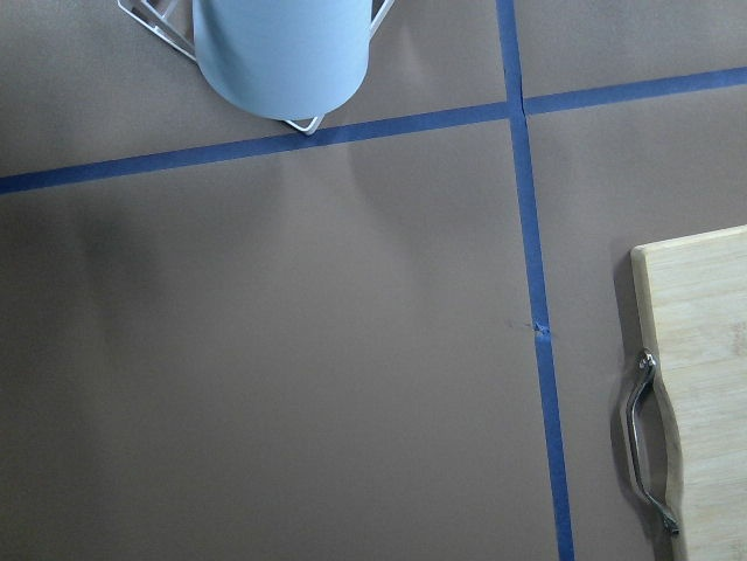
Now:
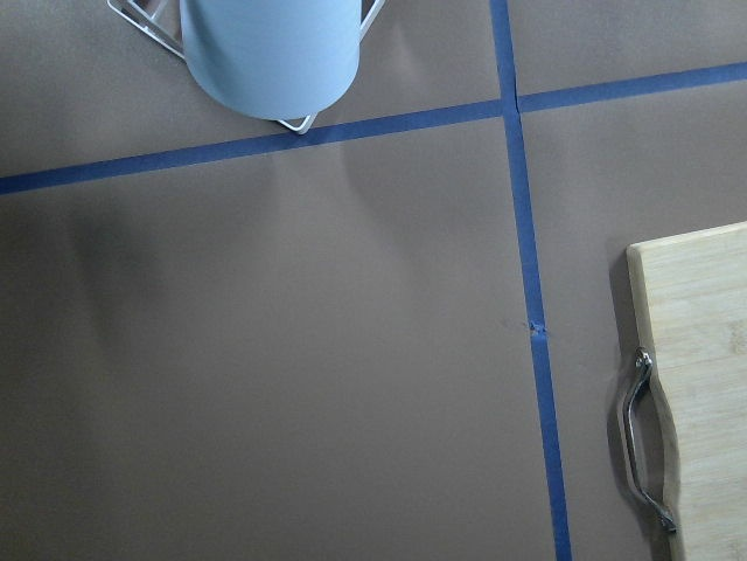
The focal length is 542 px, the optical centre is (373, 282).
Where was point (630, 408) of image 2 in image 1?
[634, 409]
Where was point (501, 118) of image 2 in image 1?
[507, 120]
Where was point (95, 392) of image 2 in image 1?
[101, 390]
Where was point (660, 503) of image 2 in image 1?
[662, 503]
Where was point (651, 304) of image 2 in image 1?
[655, 305]
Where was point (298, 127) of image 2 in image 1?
[305, 128]
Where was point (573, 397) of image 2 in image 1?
[577, 398]
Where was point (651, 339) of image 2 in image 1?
[655, 340]
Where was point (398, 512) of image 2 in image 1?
[402, 511]
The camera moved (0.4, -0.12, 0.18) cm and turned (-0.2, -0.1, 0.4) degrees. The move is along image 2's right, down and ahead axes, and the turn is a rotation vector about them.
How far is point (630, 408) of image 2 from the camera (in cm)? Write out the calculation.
Match in image 1: (634, 409)
Lens distortion: small
Without the rotation = (634, 409) rotated by (0.2, 0.1, -0.4) degrees = (636, 405)
Disparity in x = 636 − 630 = 6 px, too small to triangulate
Depth ≈ 32.6 cm
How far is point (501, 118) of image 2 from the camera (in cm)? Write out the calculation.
Match in image 1: (507, 120)
Lens distortion: small
Without the rotation = (507, 120) rotated by (0.2, 0.1, -0.4) degrees = (507, 117)
Disparity in x = 507 − 501 = 6 px, too small to triangulate
Depth ≈ 31.7 cm
